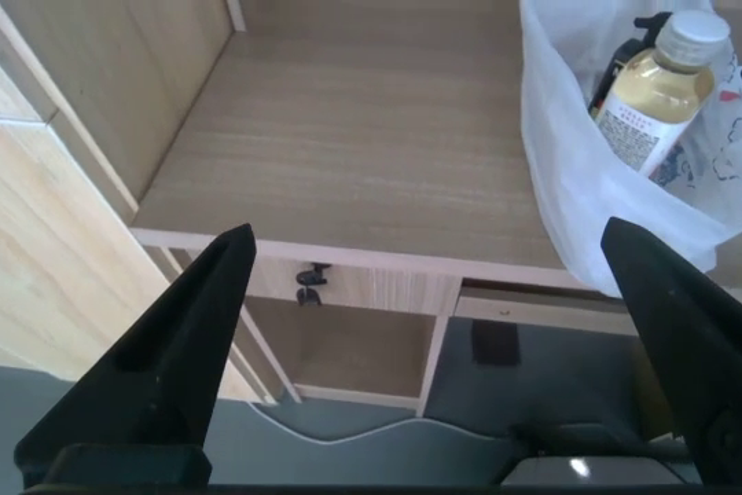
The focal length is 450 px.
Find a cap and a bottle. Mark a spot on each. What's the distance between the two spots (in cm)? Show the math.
Cap: pixel (694, 35), depth: about 29.1 cm
Bottle: pixel (664, 84), depth: about 31.5 cm
Offset in the image plane: about 2.4 cm
Depth offset = 31.5 - 29.1 = 2.4 cm
Total distance = sqrt(offset in the image plane^2 + depth offset^2) = sqrt(2.4^2 + 2.4^2) = 3.4 cm
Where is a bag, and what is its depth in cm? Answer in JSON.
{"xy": [697, 213], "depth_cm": 29.8}
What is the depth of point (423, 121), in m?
0.502
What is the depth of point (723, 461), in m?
0.083
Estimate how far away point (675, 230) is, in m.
0.310
